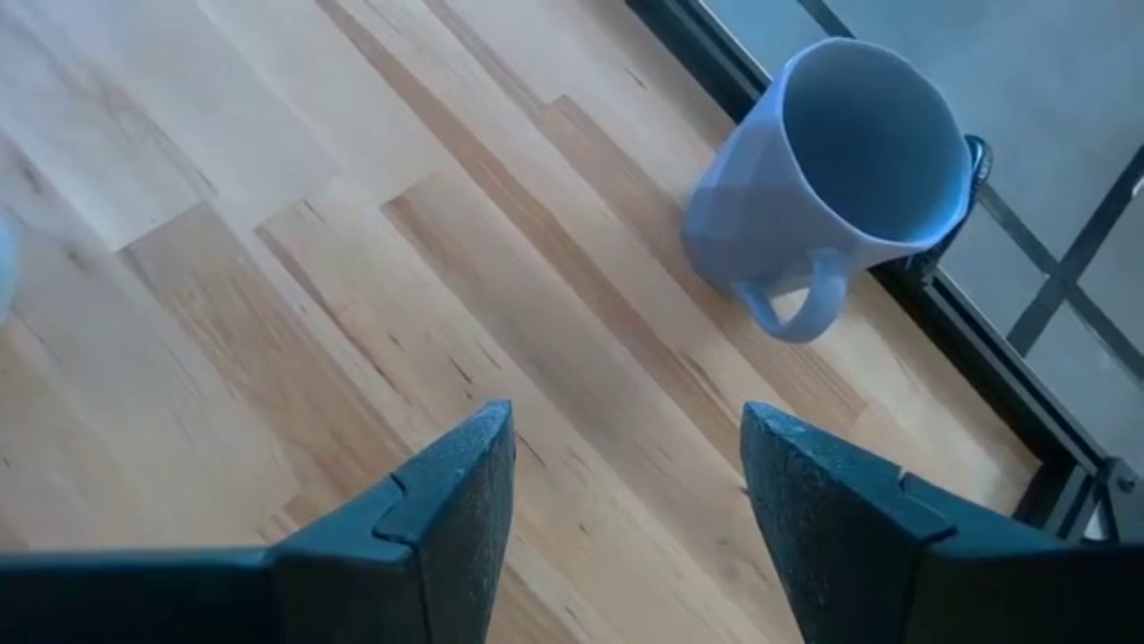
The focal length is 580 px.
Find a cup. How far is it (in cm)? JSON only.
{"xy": [805, 199], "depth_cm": 20.2}
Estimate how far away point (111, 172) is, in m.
0.230
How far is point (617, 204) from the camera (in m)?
0.290
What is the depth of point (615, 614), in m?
0.242
